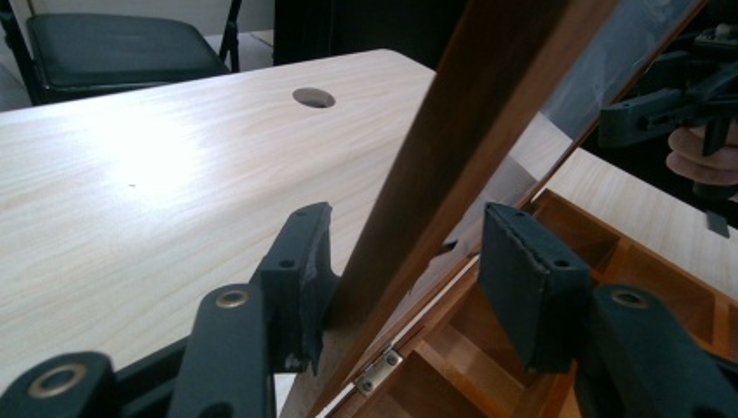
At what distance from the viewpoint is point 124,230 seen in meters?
0.243

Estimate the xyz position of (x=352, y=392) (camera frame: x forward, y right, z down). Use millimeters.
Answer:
(153, -7, 74)

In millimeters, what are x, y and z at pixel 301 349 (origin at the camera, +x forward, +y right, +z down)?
(76, -14, 28)

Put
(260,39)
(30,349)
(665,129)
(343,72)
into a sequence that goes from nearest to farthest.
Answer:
(30,349) → (665,129) → (343,72) → (260,39)

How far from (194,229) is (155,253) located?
0.030 m

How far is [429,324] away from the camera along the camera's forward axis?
18.2 cm

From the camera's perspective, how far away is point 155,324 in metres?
0.203

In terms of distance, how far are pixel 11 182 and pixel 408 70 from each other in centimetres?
48.0

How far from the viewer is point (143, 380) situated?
0.060 metres

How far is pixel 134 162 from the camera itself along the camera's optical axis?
0.292 meters

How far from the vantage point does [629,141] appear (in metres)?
0.207

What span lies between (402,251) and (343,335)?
3.0 cm

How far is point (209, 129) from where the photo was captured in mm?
347

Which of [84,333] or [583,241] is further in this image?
[583,241]

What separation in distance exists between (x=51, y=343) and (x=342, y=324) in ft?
0.615

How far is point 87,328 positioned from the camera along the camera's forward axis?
194 millimetres

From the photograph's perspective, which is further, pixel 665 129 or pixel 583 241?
pixel 583 241

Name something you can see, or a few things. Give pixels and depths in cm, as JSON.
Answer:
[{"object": "rail", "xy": [453, 164], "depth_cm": 5.1}, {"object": "small hinge", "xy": [376, 371], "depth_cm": 16.1}]
